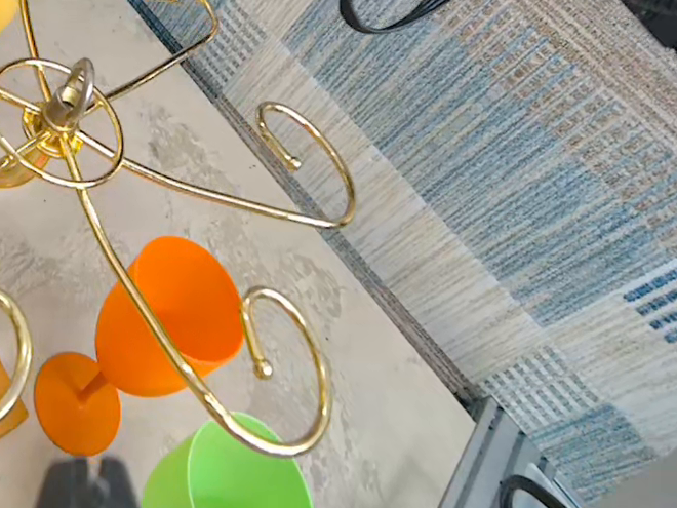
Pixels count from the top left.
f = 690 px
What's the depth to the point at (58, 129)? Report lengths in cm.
23.5
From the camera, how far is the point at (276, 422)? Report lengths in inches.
26.8
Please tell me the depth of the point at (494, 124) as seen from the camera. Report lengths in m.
0.799
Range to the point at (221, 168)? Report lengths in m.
0.808
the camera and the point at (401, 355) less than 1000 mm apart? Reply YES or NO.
YES
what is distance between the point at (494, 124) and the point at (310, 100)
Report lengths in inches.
7.9
